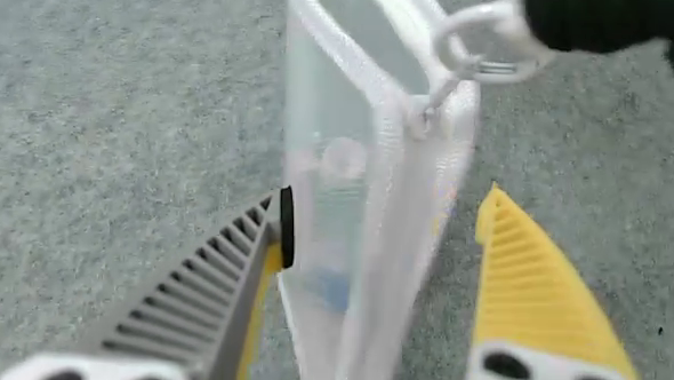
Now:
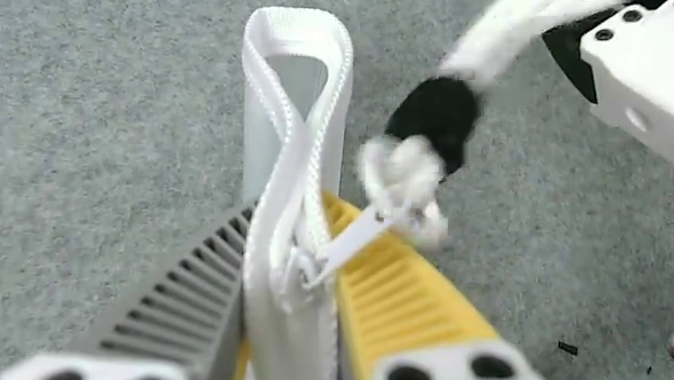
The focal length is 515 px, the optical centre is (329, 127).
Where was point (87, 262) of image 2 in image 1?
[68, 284]
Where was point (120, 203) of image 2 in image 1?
[98, 219]
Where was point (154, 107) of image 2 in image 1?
[126, 116]
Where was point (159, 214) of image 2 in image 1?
[140, 226]
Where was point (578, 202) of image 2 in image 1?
[576, 171]
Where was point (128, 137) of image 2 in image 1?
[101, 151]
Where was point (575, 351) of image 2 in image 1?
hidden
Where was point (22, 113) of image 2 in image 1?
out of view
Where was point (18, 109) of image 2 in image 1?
out of view
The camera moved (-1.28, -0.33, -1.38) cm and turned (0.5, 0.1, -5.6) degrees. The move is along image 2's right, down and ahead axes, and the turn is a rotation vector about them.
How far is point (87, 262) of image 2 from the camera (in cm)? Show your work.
Match in image 1: (68, 284)
Lens distortion: small
Corrected for the turn = (68, 284) rotated by (-0.5, -0.1, 5.6) degrees = (52, 263)
Parallax in x = 52 - 87 = -35 px
Pixels from centre = 52 - 329 = -277 px
Depth = (focal length * move right - pixels from centre * move ahead) / parallax = (515 * (-1.28) - (-277) * (-1.38)) / (-35) = (-659.2 - 382.26) / (-35) = -1041.46 / (-35) = 29.8 cm
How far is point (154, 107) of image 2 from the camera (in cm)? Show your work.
Match in image 1: (126, 116)
Lens distortion: small
Corrected for the turn = (126, 116) rotated by (-0.5, -0.1, 5.6) degrees = (127, 101)
Parallax in x = 127 - 154 = -27 px
Pixels from centre = 127 - 329 = -202 px
Depth = (focal length * move right - pixels from centre * move ahead) / parallax = (515 * (-1.28) - (-202) * (-1.38)) / (-27) = (-659.2 - 278.76) / (-27) = -937.96 / (-27) = 34.7 cm
